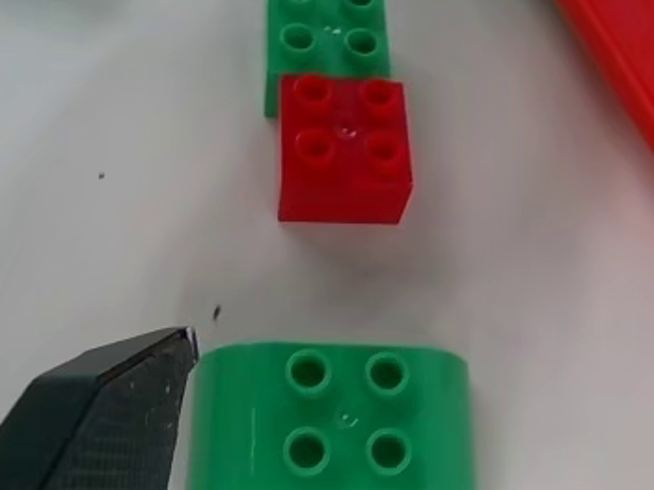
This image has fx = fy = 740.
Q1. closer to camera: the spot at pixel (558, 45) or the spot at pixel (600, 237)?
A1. the spot at pixel (600, 237)

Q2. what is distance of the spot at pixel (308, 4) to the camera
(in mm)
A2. around 195 mm

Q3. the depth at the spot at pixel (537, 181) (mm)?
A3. around 200 mm

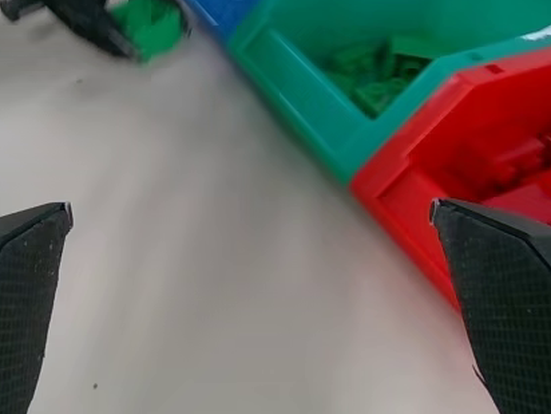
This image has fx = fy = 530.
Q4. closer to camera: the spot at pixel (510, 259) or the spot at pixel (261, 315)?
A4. the spot at pixel (510, 259)

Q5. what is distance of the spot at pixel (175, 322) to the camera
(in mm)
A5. around 213 mm

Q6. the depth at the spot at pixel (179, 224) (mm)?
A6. around 248 mm

